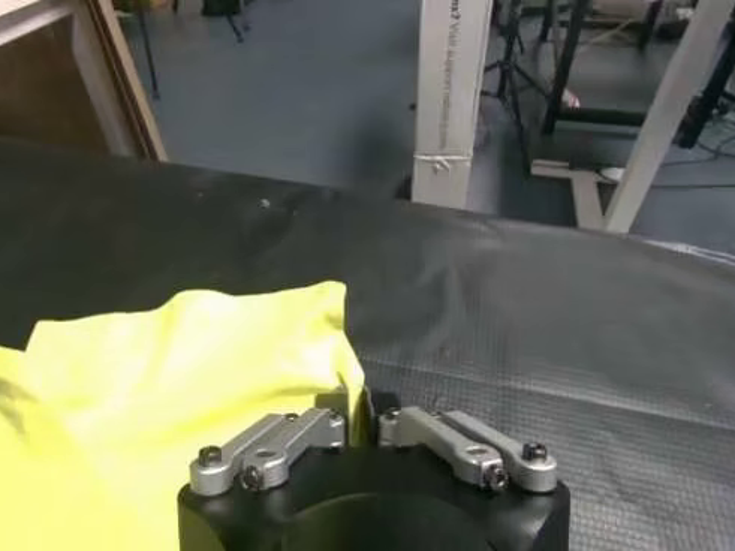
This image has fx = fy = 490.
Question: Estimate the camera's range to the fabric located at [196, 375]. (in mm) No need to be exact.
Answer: 231

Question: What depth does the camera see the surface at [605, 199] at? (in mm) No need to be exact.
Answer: 1642

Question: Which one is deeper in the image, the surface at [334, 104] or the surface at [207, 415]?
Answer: surface at [334, 104]

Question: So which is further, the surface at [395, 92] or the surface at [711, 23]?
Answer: surface at [395, 92]

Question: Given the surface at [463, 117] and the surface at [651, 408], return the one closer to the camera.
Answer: surface at [651, 408]

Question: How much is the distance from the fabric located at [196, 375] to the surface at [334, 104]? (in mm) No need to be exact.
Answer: 2135

